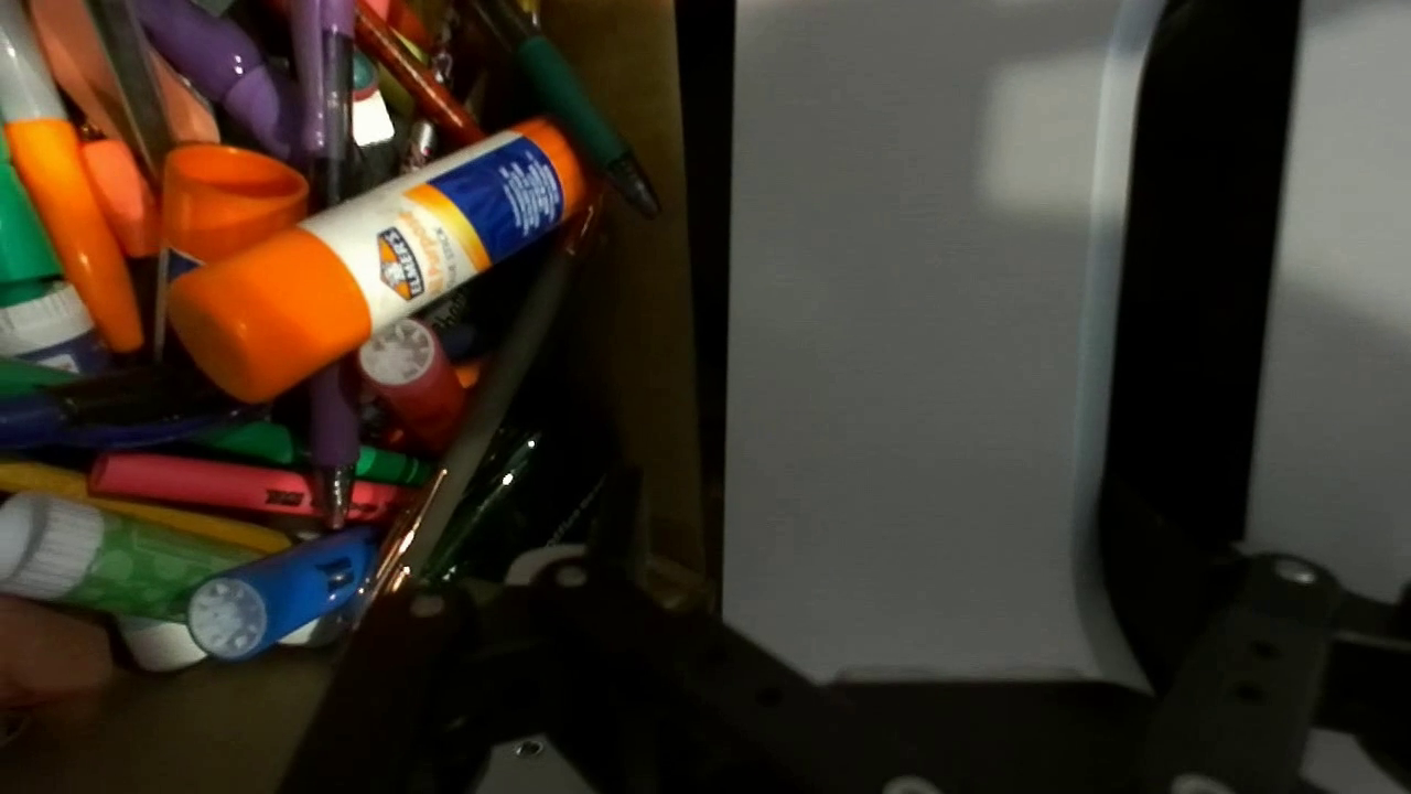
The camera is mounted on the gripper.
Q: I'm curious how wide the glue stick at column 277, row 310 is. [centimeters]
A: 2.6 cm
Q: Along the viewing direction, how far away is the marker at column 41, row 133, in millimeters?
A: 168 mm
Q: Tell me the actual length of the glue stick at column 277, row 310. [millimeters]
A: 97 mm
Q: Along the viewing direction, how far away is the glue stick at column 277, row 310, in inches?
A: 6.0 in
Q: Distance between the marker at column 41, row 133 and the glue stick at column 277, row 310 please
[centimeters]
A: 7.1 cm
